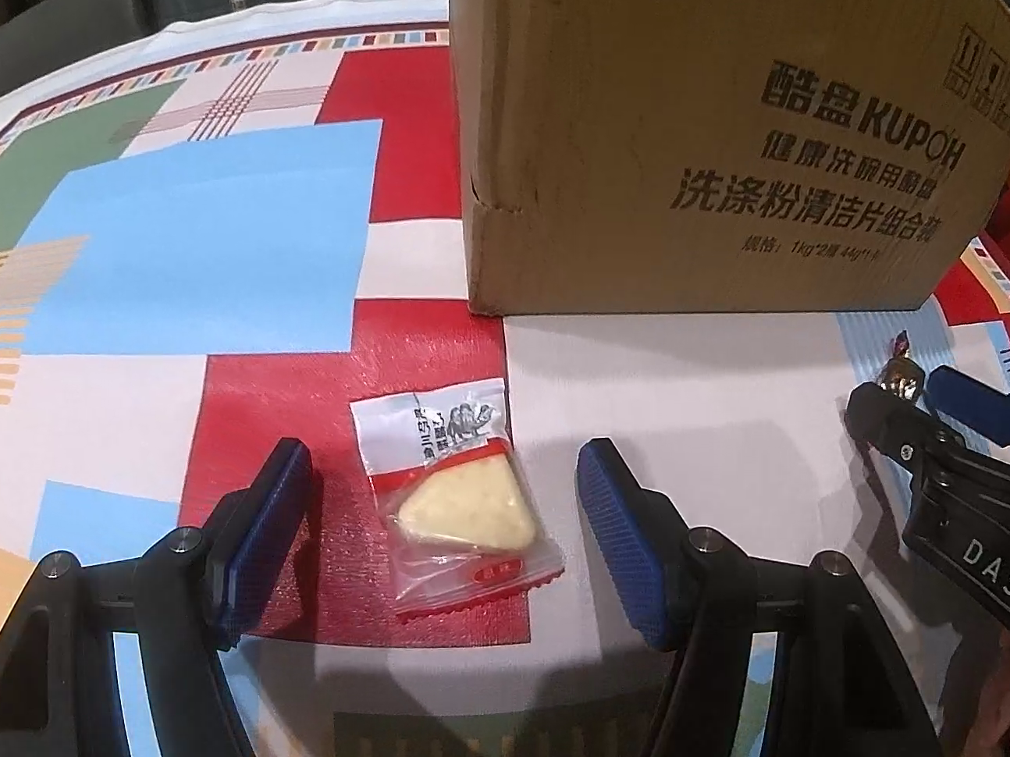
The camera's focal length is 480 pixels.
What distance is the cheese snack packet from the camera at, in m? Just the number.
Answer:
0.107
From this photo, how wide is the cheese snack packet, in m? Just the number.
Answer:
0.037
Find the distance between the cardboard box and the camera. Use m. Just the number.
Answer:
0.083
